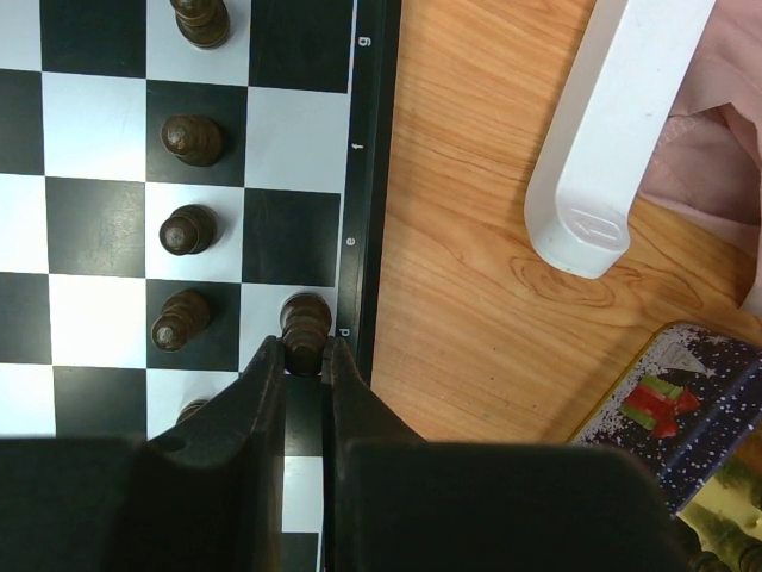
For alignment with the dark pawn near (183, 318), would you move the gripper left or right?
Left, no doubt.
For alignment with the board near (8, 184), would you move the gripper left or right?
Left, no doubt.
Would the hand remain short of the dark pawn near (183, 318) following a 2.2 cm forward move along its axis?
no
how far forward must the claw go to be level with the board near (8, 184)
I'd say 46 mm.
